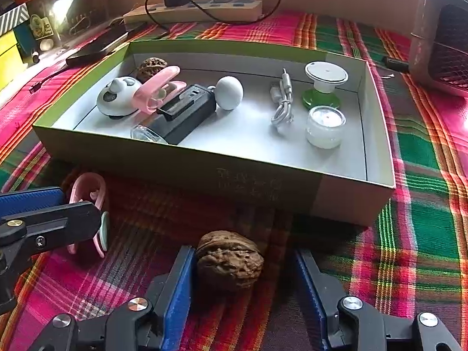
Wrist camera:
The estimated width of the walnut at (x=230, y=262) is 0.029 metres.
Comparing how far the green-rimmed box and the walnut at (x=230, y=262) are from the camera, the nearer is the walnut.
